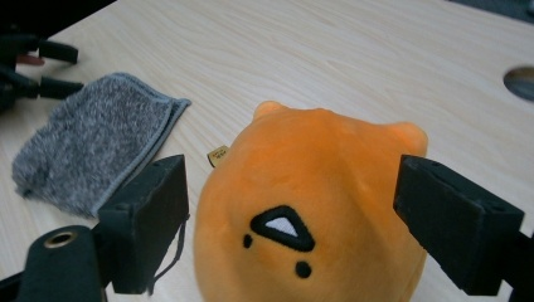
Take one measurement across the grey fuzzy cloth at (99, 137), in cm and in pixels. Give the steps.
Real span ≈ 14.2 cm
Endpoints: (46, 201), (144, 84)
Span in the image = √((144 - 46)² + (201 - 84)²) = 153 px
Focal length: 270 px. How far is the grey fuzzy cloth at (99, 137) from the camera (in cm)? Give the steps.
Depth = focal length · real span / span in the image = 270 · 14.2 / 153 = 25.1 cm
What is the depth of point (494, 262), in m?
0.065
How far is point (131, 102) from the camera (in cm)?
27.4
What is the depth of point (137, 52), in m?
0.365
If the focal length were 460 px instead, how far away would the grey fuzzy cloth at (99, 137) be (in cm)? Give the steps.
Depth = focal length · real span / span in the image = 460 · 14.2 / 153 = 42.7 cm
